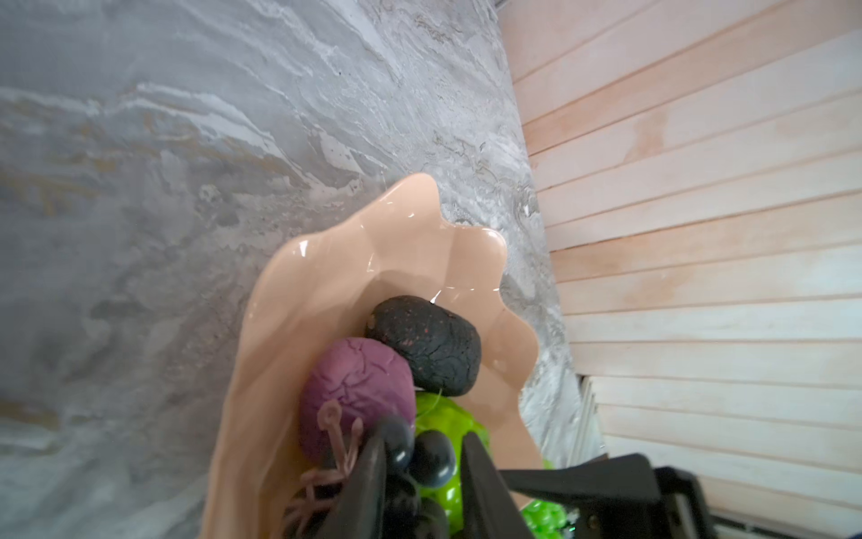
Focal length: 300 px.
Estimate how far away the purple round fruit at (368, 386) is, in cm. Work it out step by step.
Physical size ≈ 5.3 cm
Edges: (299, 412), (410, 371)
Size in pixels = √((410 - 299)² + (412 - 371)²) = 118 px
Depth = focal length × physical size / size in pixels = 300 × 5.3 / 118 = 13.5 cm
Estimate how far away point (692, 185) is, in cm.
48.3
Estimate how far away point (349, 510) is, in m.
0.066
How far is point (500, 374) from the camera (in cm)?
26.1
